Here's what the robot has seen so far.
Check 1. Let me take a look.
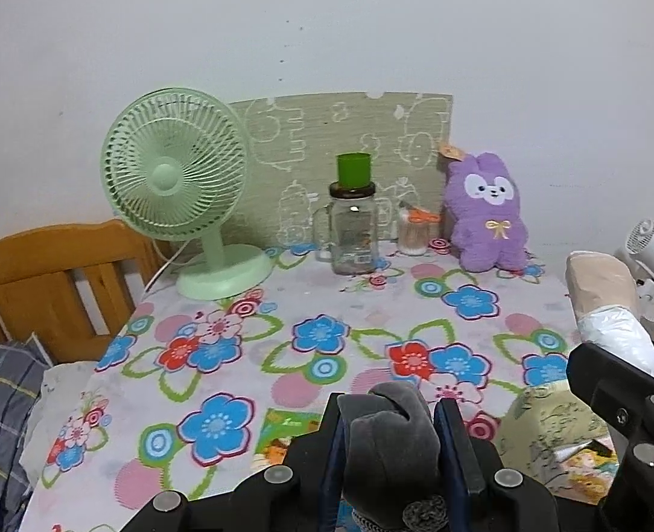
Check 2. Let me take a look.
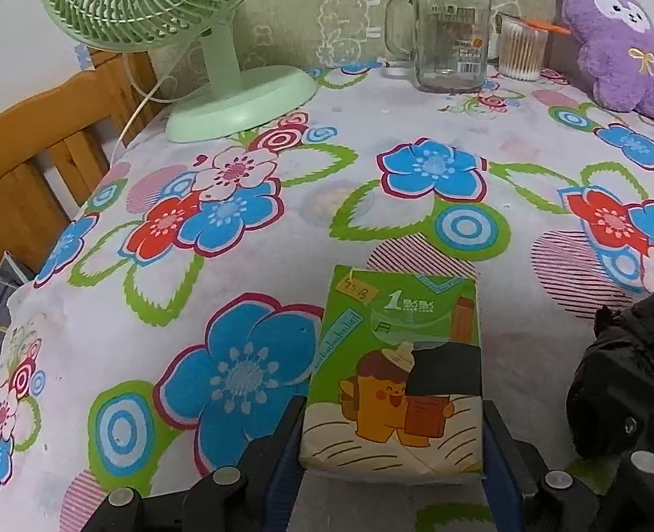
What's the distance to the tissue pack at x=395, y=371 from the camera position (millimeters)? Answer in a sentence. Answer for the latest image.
The range from the camera to the tissue pack at x=395, y=371 is 103 mm.
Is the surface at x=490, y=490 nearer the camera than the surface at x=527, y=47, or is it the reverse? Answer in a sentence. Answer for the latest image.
In the depth comparison of the surface at x=490, y=490 and the surface at x=527, y=47, the closer one is the surface at x=490, y=490.
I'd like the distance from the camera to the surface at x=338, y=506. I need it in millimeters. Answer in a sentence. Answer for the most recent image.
Relative to the camera, the surface at x=338, y=506 sits at a depth of 110 mm.
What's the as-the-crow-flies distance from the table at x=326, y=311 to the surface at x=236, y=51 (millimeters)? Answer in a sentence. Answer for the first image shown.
The surface at x=236, y=51 lies at a distance from the table at x=326, y=311 of about 480 mm.
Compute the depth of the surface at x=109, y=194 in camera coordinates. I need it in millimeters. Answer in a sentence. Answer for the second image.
Judging by eye, the surface at x=109, y=194 is 305 mm from the camera.
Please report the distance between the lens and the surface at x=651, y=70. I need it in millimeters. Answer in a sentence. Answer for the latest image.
The surface at x=651, y=70 is at a depth of 263 mm.
